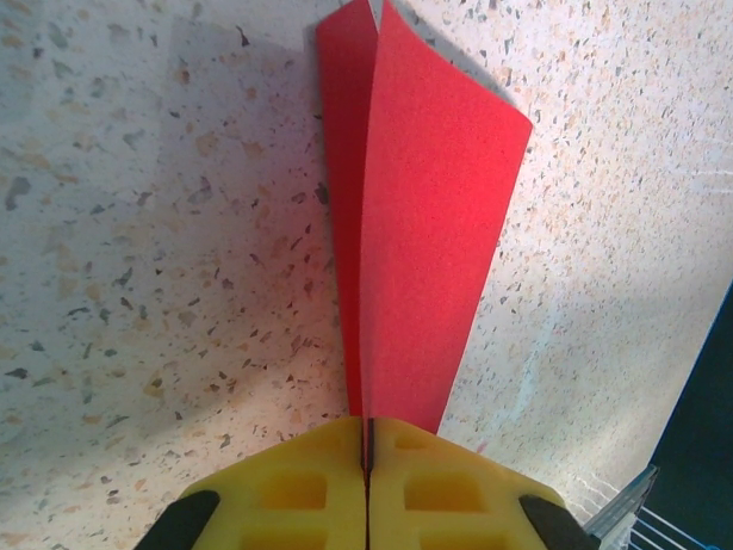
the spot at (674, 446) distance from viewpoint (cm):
59
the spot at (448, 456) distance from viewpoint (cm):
7
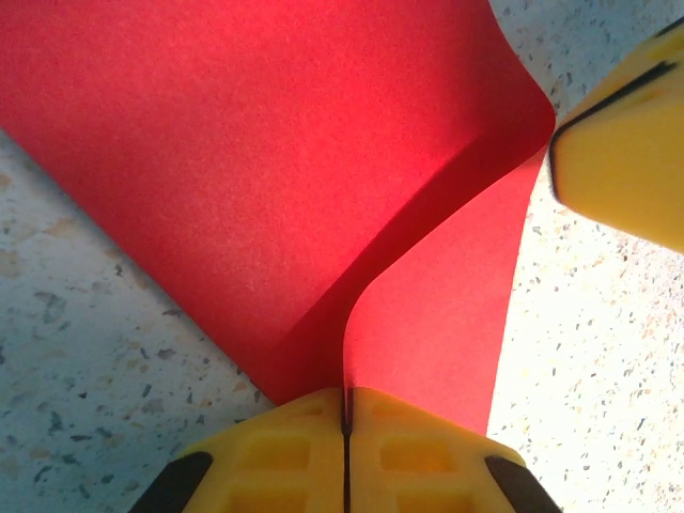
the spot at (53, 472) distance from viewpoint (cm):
7
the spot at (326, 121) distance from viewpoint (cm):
8
